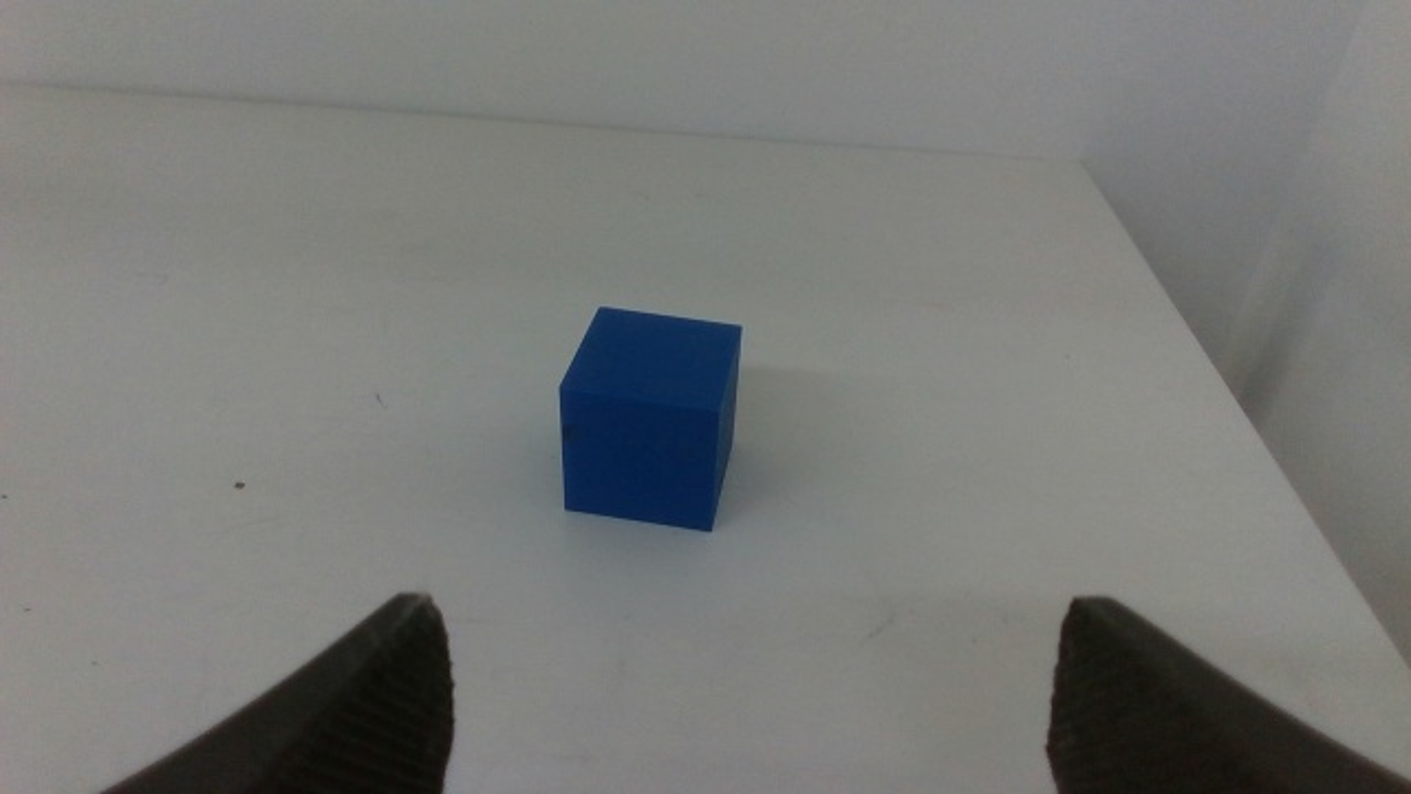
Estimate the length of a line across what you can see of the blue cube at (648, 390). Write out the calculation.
True size ≈ 6.8 cm
Opposite edges: (632, 519), (659, 315)
Size in the image = √((659 − 632)² + (519 − 315)²) = 206 px
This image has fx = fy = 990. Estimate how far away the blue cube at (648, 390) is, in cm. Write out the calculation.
Distance = focal length × true size / size in the image = 990 × 6.8 / 206 = 32.7 cm
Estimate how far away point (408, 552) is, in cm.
30.9
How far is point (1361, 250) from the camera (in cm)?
54.5
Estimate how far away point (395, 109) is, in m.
0.625
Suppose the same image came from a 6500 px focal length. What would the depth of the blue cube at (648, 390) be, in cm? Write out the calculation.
Distance = focal length × true size / size in the image = 6500 × 6.8 / 206 = 214.6 cm
